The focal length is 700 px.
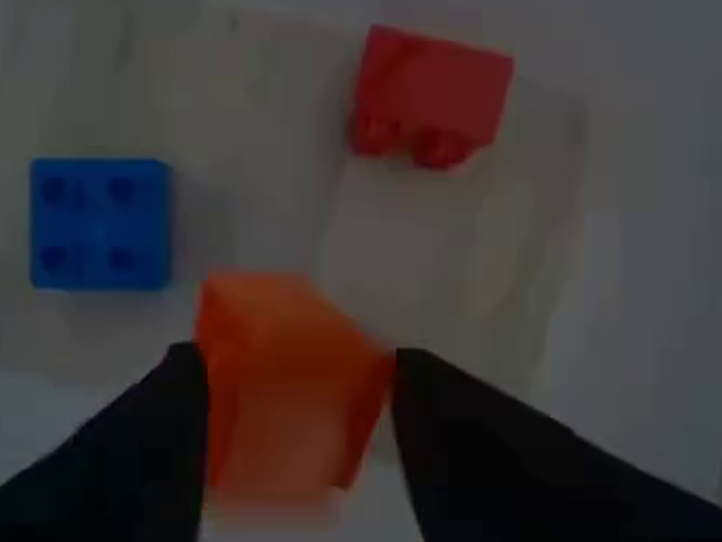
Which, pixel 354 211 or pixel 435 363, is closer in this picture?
pixel 435 363

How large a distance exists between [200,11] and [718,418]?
0.170 m

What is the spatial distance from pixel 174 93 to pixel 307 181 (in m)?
0.041

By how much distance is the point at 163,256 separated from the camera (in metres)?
0.161

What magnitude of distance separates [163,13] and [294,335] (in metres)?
0.110

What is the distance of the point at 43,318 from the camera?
174 mm

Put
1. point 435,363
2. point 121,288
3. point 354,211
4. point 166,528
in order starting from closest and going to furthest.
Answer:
point 166,528, point 435,363, point 121,288, point 354,211

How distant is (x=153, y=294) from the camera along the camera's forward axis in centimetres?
17.7

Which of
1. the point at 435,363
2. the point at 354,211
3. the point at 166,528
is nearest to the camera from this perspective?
the point at 166,528

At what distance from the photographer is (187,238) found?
0.176 metres

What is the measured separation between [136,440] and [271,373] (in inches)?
1.31

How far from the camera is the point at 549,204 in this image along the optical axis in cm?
18.7

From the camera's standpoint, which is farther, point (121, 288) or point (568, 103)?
point (568, 103)

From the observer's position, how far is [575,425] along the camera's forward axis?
19.1cm

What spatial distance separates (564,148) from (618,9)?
37 millimetres

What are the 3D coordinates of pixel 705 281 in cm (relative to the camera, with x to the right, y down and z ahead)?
(8.6, 0.3, 19.3)

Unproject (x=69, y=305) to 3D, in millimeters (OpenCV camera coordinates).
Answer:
(-77, 9, 175)

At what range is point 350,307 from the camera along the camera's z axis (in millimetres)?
182

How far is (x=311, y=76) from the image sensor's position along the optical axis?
0.177 metres

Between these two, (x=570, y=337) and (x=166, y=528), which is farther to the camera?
(x=570, y=337)

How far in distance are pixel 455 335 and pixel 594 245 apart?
42 mm

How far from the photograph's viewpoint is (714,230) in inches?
7.56

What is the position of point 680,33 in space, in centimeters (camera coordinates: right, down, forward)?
(7.9, -6.0, 18.8)
